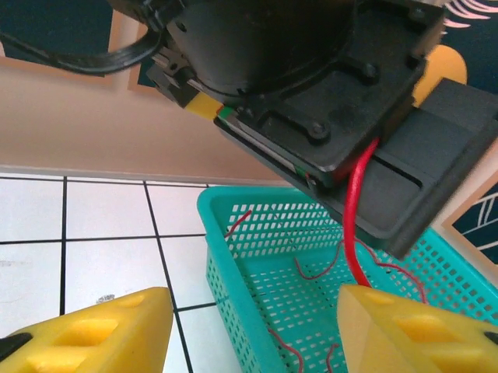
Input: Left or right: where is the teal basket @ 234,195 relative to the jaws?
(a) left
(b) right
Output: a
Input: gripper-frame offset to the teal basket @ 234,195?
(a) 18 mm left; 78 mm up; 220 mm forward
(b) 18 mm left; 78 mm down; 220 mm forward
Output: b
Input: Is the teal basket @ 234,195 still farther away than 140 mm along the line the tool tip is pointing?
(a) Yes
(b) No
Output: a
